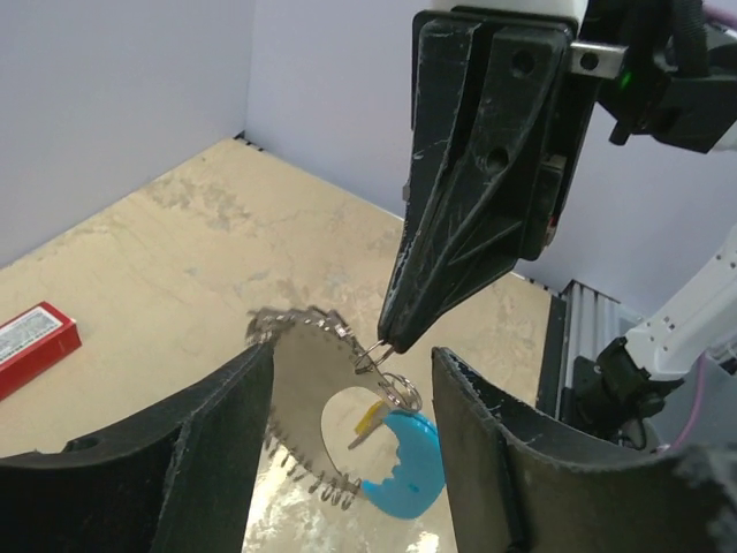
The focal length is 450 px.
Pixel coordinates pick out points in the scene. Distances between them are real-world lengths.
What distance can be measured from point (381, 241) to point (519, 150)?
643mm

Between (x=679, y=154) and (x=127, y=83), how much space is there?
810 mm

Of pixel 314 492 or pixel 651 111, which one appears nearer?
pixel 651 111

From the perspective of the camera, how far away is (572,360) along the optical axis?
2.364 ft

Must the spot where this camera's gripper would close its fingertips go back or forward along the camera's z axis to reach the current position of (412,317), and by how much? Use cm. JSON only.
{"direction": "forward", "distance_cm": 2.3}

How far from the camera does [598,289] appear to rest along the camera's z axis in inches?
33.89

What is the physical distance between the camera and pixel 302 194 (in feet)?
2.740

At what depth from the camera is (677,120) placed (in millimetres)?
240

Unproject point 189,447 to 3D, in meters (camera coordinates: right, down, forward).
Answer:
(-0.033, 0.030, 0.079)

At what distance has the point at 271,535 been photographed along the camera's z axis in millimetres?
439

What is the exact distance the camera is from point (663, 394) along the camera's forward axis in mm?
544

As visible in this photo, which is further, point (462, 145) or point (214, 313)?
point (214, 313)

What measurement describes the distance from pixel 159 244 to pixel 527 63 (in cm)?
62.6

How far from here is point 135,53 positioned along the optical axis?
23.71 inches

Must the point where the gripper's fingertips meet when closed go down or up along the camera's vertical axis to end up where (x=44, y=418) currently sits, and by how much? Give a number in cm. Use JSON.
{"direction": "down", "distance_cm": 11.8}

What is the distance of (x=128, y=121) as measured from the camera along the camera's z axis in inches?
25.41

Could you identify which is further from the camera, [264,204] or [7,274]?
[264,204]

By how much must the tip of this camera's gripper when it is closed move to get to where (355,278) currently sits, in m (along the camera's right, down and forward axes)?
(-0.025, -0.027, 0.571)

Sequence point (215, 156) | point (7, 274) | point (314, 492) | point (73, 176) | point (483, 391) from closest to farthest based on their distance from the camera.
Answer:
point (483, 391) < point (314, 492) < point (7, 274) < point (73, 176) < point (215, 156)

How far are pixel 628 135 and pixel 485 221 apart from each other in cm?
12.2

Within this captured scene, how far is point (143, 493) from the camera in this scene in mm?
63

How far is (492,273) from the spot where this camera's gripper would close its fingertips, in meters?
0.088

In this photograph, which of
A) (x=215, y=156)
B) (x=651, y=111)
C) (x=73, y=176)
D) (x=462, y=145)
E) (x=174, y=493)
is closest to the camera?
(x=174, y=493)

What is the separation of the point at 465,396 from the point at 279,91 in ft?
2.914

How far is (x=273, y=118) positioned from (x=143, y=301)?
0.492m

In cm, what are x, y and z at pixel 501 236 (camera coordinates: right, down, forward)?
(5.4, -1.9, 19.4)

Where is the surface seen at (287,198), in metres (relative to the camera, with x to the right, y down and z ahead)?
(-0.160, -0.147, 0.812)
